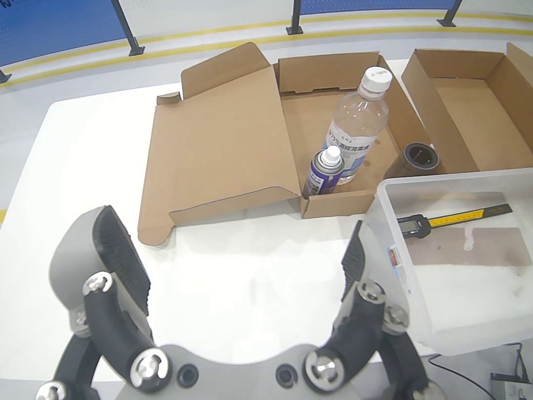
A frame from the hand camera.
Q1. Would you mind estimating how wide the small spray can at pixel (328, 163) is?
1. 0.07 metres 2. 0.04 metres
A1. 2. 0.04 metres

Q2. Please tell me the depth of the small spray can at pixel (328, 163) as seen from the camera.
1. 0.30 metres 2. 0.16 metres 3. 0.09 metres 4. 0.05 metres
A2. 1. 0.30 metres

